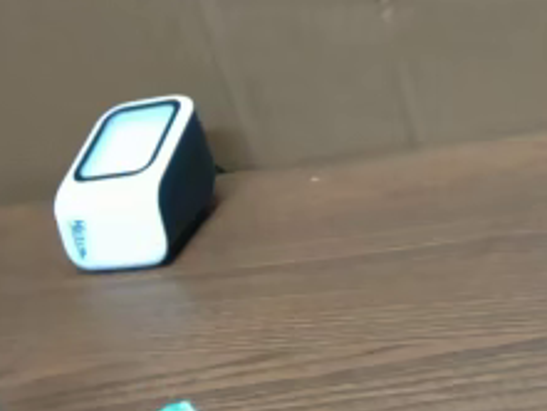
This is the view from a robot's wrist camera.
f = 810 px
<question>How far back from the lens is the spot at pixel x=142, y=216, in mm?</question>
<answer>581 millimeters</answer>
<question>Estimate the true distance between the spot at pixel x=248, y=25 and the spot at pixel x=402, y=100. Report lengths in mm.</question>
<answer>137 millimeters</answer>
<question>Relative to the camera, is the spot at pixel x=248, y=25 nearer than the spot at pixel x=48, y=85? (yes/no)</question>
<answer>Yes</answer>
<question>Which one is closer to the lens, the spot at pixel x=186, y=409 or the spot at pixel x=402, y=100, in this image?</question>
<answer>The spot at pixel x=186, y=409</answer>
<question>Can you tell how far the spot at pixel x=446, y=58 is from the camera, in mm?</question>
<answer>608 millimeters</answer>
